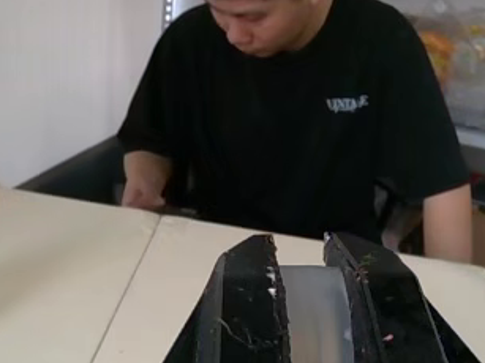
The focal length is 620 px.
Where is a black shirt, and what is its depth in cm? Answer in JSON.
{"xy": [285, 139], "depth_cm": 100.3}
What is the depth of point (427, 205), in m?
0.978
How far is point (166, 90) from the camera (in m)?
1.032
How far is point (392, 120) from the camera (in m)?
0.971
